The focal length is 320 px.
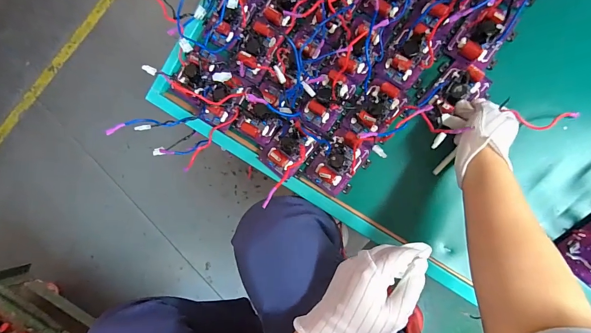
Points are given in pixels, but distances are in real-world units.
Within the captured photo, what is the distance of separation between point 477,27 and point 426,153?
0.661ft

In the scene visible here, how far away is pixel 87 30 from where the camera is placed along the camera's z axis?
3.812 feet

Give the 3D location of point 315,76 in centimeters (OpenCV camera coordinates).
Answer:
(3.4, -15.0, 53.3)

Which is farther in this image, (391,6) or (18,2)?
(18,2)

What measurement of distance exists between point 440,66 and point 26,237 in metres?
1.385

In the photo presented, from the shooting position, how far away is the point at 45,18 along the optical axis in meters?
1.261

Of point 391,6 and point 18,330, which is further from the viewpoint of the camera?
point 18,330

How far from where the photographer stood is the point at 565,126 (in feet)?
1.541

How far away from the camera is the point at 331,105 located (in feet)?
1.712

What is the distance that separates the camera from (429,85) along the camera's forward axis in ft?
1.649

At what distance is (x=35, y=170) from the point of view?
1180 millimetres

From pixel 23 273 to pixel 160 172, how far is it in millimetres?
532

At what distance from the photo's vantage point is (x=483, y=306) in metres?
0.332

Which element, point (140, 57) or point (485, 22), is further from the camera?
point (140, 57)

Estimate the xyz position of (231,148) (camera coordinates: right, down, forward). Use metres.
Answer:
(-0.108, -0.031, 0.544)

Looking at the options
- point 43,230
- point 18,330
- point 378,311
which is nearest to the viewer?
point 378,311

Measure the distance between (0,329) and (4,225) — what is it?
46.7 cm

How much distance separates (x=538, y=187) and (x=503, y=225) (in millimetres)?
197

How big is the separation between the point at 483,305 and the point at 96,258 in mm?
1214

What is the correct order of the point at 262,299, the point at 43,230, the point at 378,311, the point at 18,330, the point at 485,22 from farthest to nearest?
the point at 43,230
the point at 18,330
the point at 485,22
the point at 262,299
the point at 378,311

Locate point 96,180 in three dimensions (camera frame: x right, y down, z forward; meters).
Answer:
(-0.710, 0.050, 1.144)

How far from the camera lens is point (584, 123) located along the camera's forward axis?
464mm

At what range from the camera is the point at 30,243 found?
3.621 feet
